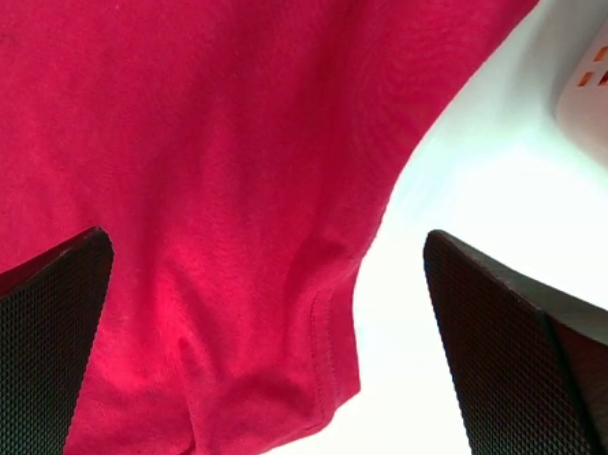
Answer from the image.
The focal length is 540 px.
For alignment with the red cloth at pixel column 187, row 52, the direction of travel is left.
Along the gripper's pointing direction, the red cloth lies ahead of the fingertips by seven centimetres.
